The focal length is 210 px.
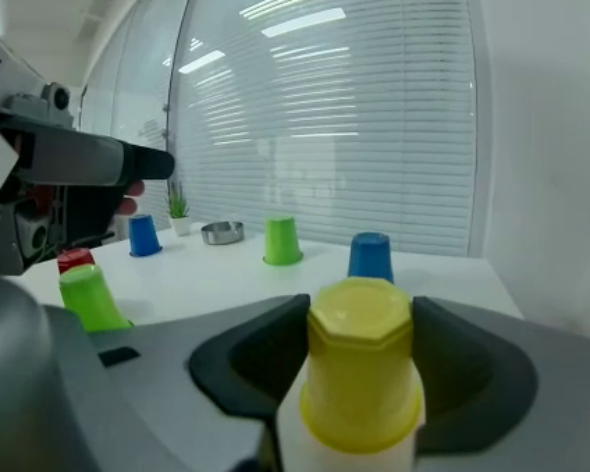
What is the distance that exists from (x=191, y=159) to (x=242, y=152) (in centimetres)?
27.4

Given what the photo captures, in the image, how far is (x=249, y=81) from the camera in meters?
0.517

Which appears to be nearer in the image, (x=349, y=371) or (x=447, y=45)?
(x=349, y=371)

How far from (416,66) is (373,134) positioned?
0.176m

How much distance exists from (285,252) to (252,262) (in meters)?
0.070

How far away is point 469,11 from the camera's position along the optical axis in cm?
17.1

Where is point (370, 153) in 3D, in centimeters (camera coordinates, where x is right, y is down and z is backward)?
(15.6, -17.4, -40.3)

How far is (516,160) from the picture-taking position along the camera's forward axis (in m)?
0.180

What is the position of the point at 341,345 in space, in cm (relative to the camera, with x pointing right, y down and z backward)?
(2.0, 5.4, -9.8)

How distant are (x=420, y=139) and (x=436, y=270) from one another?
0.259 m

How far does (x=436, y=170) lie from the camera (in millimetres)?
338

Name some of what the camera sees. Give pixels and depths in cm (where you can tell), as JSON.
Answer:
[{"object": "blue cup", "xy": [370, 258], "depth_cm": 22.9}, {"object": "red cup", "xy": [75, 261]}, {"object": "yellow cup", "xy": [361, 382], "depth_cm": 9.9}, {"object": "light green cup", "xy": [89, 298]}, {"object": "metal bowl", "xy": [224, 233], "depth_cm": 47.9}]

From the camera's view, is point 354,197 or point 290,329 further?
point 354,197

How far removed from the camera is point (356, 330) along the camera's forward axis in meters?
0.096

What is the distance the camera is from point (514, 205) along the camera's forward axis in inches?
7.86

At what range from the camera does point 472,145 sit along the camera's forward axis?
0.279 metres

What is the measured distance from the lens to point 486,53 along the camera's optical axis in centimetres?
18.6
